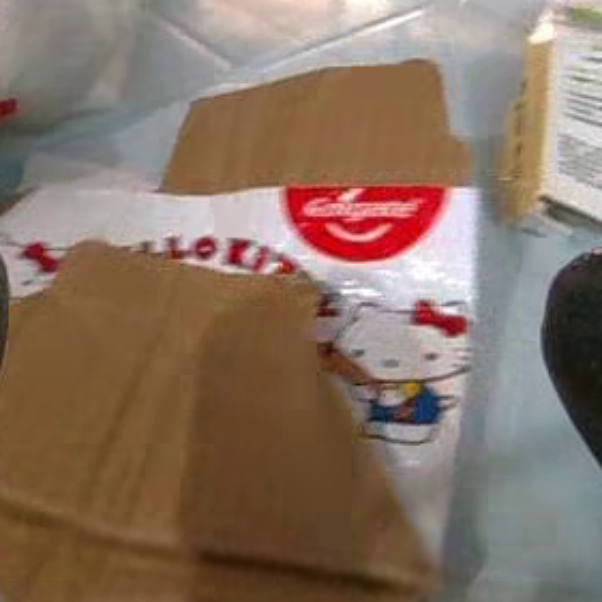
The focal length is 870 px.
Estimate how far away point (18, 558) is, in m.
0.128
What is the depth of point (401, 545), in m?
0.125
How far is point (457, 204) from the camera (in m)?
0.172
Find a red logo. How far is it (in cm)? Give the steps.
Pixel: (350, 223)
Endpoints: (296, 224), (431, 224)
Size in pixels = 431 - 296 = 135 px
Real size ≈ 2.8 cm
Distance from the camera = focal length · real size / size in pixels = 870 · 2.8 / 135 = 18.0 cm
